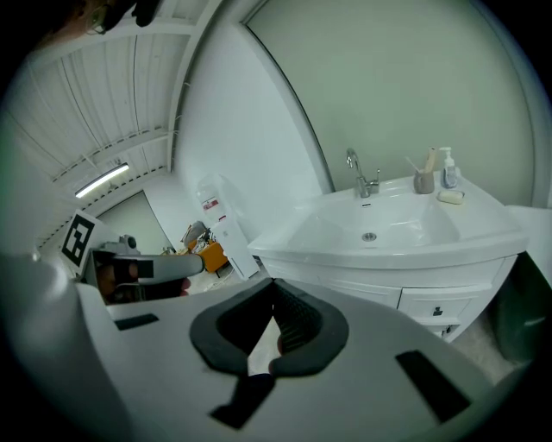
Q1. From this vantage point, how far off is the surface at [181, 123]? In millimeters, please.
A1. roughly 1575mm

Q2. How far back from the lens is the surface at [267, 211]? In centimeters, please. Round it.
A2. roughly 126cm

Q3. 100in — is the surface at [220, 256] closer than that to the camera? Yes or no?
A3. yes

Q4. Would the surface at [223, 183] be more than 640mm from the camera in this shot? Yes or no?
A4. yes

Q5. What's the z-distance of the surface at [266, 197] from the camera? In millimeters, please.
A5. roughly 1178mm

